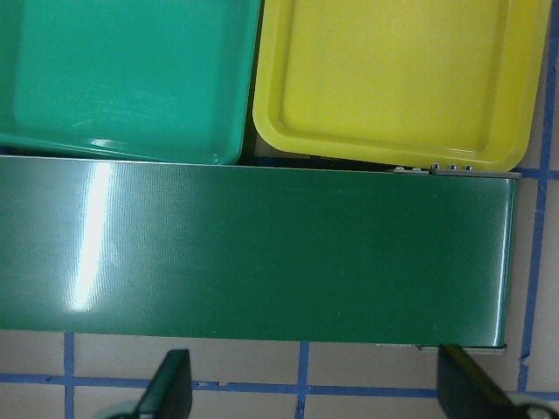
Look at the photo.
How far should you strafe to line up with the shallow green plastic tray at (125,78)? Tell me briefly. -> About 16.6cm to the left, I think.
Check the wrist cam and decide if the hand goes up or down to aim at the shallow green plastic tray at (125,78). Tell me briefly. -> It's up.
